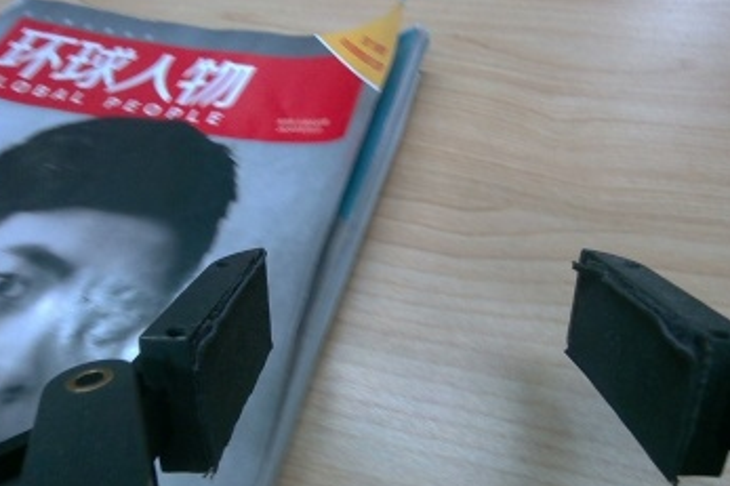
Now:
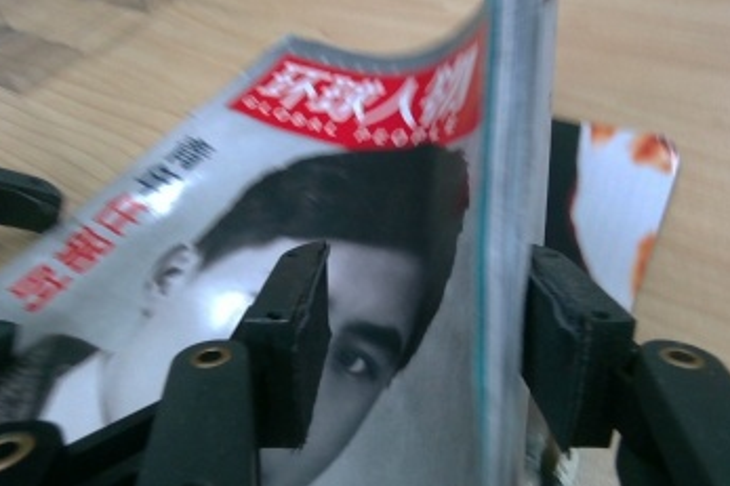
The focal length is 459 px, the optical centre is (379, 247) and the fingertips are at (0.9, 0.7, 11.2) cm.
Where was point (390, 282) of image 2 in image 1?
[138, 248]
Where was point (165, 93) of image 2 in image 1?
out of view
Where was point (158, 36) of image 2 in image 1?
out of view
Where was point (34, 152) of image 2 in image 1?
out of view
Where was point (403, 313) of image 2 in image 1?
[153, 280]
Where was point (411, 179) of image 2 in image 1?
[166, 152]
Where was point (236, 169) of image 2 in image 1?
out of view
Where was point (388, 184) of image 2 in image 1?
[140, 154]
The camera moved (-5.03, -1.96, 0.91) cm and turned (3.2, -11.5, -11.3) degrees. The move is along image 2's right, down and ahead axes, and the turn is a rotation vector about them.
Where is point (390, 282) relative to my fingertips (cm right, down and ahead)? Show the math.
Same point in image 1: (138, 248)
Lens distortion: small
With the camera's turn undone = (138, 248) rotated by (-3.2, 11.5, 11.3) degrees = (247, 238)
Shift in x = 247 - 390 = -143 px
Pixels from centre = 247 - 379 = -132 px
Depth = (focal length * move right - pixels from centre * move ahead) / shift = (459 * (-5.03) - (-132) * 0.91) / (-143) = (-2308.77 - (-120.12)) / (-143) = -2188.65 / (-143) = 15.3 cm
Right of the camera = (x - centre x) * depth / focal length = (390 - 379) * 15.3 / 459 = 0.4 cm
Down from the camera = (y - centre y) * depth / focal length = (282 - 247) * 15.3 / 459 = 1.2 cm
From the fingertips = (right, down, depth) - fingertips = (0.4, 1.2, 15.3) - (0.9, 0.7, 11.2) = (-0.5, 0.5, 4.1) cm
Between the fingers? no
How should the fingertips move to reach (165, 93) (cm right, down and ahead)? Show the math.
Same point in image 1: out of view, so can't triangulate
Depth ≈ 24.2 cm
Right of the camera = (x - centre x) * depth / focal length = (165 - 379) * 24.2 / 459 = -11.3 cm
Down from the camera = (y - centre y) * depth / focal length = (93 - 247) * 24.2 / 459 = -8.1 cm
From the fingertips = (right, down, depth) - fingertips = (-11.3, -8.1, 24.2) - (0.9, 0.7, 11.2) = (-12.2, -8.8, 13.0) cm
Between the fingers? no
